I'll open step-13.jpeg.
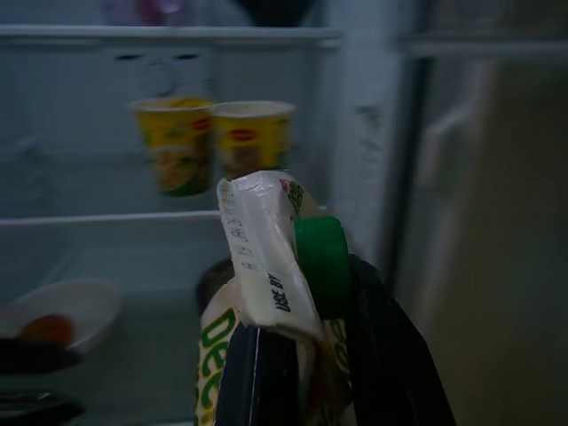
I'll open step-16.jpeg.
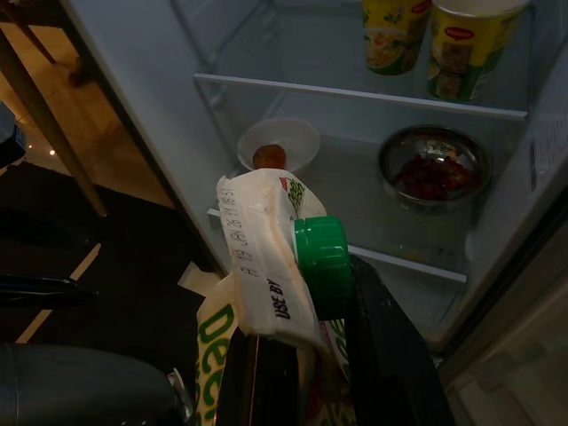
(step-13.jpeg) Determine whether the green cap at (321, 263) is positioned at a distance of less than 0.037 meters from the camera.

No.

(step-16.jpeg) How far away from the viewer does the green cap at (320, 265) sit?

Roughly 0.082 meters from the viewpoint.

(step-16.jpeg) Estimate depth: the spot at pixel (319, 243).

It's about 0.084 meters away.

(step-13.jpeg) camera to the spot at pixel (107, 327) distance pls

It's 0.468 meters away.

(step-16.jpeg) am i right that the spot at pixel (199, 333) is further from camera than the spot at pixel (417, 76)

No.

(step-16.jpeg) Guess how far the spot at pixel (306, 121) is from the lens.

It's 0.672 meters away.

